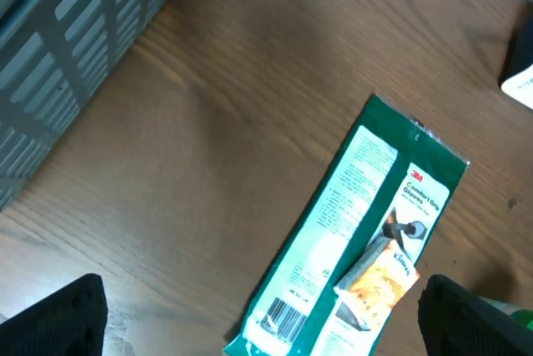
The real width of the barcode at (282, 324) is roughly 3.7 centimetres.
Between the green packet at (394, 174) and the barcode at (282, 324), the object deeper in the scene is the green packet.
